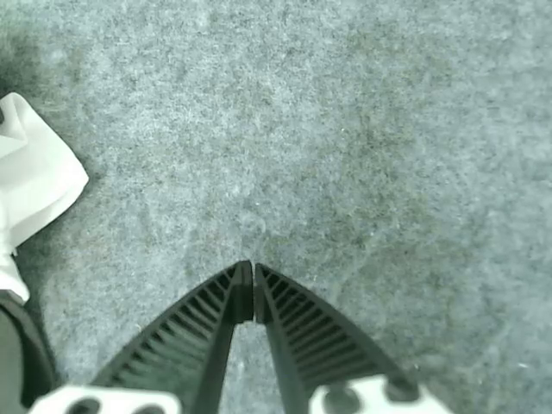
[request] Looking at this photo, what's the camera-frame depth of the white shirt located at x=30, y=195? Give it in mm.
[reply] 145
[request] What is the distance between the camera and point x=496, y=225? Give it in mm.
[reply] 160
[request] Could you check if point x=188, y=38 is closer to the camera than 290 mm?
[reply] yep
